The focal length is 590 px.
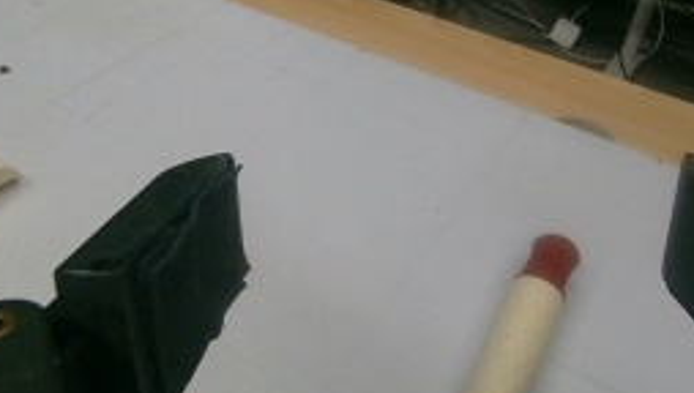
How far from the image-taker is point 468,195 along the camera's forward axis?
0.30m

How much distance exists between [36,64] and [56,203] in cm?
13.3

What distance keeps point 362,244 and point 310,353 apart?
6.0 centimetres

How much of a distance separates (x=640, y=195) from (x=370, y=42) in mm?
227

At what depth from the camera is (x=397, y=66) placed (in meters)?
0.38

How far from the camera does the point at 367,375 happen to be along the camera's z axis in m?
0.24

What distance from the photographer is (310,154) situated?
1.071ft

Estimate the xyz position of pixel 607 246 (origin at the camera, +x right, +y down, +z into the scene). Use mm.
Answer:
(126, 24, 275)

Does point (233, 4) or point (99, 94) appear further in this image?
point (233, 4)

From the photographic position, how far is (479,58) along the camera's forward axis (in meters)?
0.42

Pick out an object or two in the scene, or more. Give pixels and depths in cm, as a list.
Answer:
- red-tipped handle (512, 347): 21.9 cm

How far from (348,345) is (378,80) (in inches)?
7.29

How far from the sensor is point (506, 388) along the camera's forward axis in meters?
0.21

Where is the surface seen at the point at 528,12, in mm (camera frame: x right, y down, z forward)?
(553, -561, 1738)

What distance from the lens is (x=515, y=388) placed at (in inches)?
8.32

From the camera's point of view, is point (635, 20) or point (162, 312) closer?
point (162, 312)

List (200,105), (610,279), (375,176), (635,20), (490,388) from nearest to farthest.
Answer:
(490,388), (610,279), (375,176), (200,105), (635,20)

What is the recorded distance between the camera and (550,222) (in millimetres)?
287
